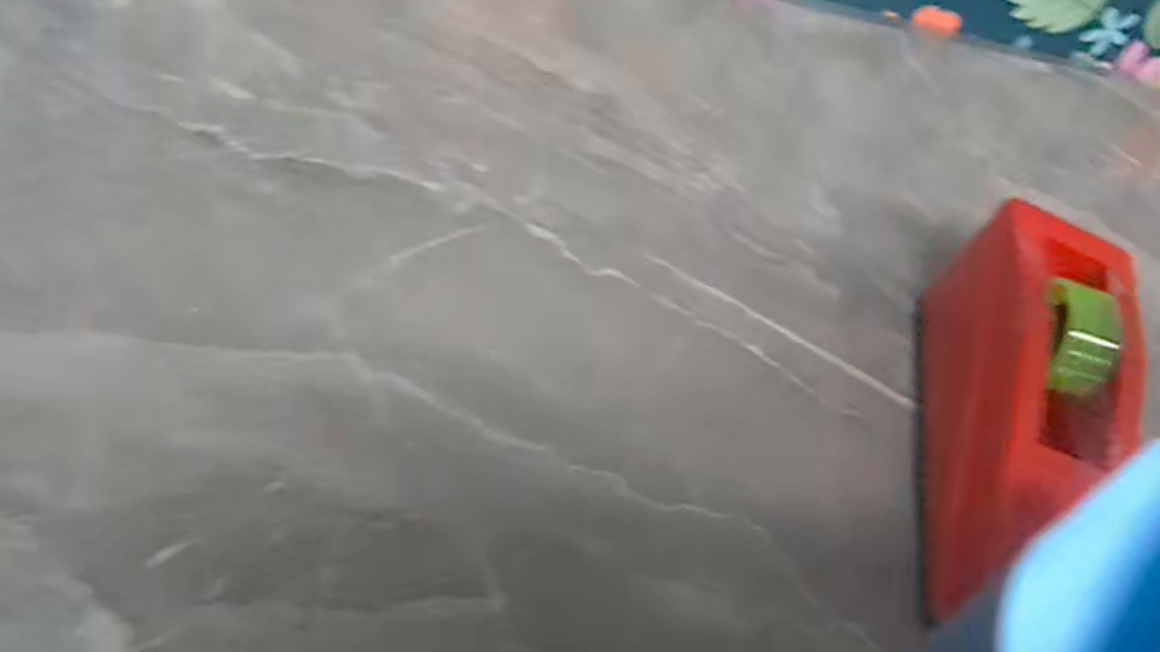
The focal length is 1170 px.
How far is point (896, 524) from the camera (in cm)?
42.3
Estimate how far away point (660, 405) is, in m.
0.408
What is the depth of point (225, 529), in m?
0.319
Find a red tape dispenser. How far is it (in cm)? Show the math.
Pixel: (1033, 324)
Edges: (919, 411), (1140, 411)
Span in pixels = 1140 − 919 = 221 px
Physical span ≈ 7.9 cm
Depth = focal length × physical span / span in pixels = 1170 × 7.9 / 221 = 41.8 cm
